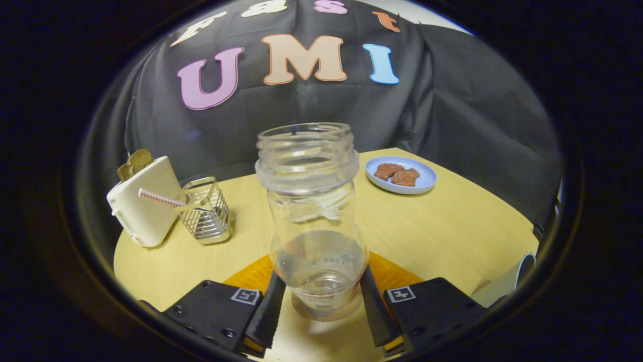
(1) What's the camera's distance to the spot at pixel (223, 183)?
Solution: About 36.8 centimeters
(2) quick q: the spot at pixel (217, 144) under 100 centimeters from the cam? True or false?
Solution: True
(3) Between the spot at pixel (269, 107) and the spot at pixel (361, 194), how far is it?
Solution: About 44.5 centimeters
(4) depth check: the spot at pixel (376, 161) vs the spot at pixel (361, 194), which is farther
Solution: The spot at pixel (376, 161)
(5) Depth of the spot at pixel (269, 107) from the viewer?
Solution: About 47.6 centimeters
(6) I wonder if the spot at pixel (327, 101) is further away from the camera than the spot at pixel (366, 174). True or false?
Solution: True
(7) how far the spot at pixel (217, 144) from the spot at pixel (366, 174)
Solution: About 50.3 centimeters
